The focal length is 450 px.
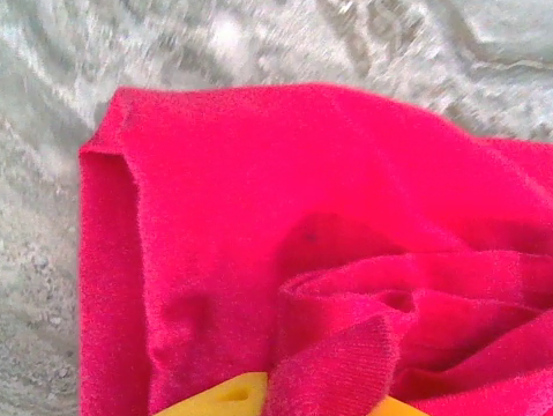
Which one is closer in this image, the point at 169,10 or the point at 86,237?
the point at 86,237

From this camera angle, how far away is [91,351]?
12.1cm

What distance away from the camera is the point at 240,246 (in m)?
0.141

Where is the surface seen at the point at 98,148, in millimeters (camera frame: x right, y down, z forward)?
(-51, -17, 131)

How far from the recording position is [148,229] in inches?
5.16

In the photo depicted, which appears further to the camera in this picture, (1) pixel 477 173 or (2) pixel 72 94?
(1) pixel 477 173

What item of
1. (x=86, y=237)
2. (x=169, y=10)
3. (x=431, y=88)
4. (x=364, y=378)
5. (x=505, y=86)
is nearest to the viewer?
(x=364, y=378)

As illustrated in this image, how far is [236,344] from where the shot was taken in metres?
0.132

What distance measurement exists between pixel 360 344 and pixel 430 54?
0.171 m

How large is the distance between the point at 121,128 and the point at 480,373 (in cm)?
12.5

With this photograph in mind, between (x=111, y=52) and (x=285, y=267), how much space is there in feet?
0.283

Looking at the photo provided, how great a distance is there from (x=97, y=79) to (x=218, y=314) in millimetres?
80

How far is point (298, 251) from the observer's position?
0.148 metres

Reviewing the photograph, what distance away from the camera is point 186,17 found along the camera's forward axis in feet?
0.514

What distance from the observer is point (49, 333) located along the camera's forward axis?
121 millimetres

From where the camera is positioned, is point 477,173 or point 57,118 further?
point 477,173

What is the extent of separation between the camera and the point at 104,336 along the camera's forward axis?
124 mm

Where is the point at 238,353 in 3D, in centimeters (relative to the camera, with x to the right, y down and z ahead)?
(-1.1, 4.3, 13.1)

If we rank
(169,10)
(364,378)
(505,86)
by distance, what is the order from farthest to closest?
(505,86), (169,10), (364,378)

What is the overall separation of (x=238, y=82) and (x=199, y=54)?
0.016 meters

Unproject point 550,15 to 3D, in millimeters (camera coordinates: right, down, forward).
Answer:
(155, -109, 257)

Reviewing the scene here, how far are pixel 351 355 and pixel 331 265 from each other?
0.258ft

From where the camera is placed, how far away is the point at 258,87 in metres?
0.155
